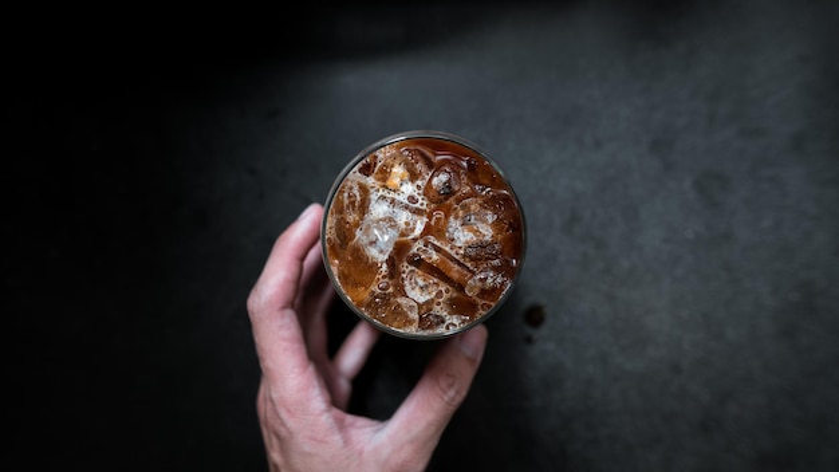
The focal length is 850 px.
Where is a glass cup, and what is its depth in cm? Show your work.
Location: (422, 235)
Endpoints: (393, 136), (452, 334)
Size in pixels = √((452 − 393)² + (334 − 136)²) = 207 px
Actual size ≈ 8.3 cm
Depth = focal length × actual size ÷ size in pixels = 850 × 8.3 ÷ 207 = 34.1 cm
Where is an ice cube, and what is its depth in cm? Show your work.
Location: (440, 263)
Endpoints: (413, 248), (468, 280)
Size in pixels = √((468 − 413)² + (280 − 248)²) = 64 px
Actual size ≈ 2.5 cm
Depth = focal length × actual size ÷ size in pixels = 850 × 2.5 ÷ 64 = 33.2 cm
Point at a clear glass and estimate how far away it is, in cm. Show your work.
Location: (345, 176)
Endpoints: (406, 133), (436, 337)
Size in pixels = √((436 − 406)² + (337 − 133)²) = 206 px
Actual size ≈ 8.2 cm
Depth = focal length × actual size ÷ size in pixels = 850 × 8.2 ÷ 206 = 33.8 cm
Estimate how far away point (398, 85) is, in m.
0.451
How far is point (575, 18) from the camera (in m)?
0.450
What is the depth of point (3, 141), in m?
0.464
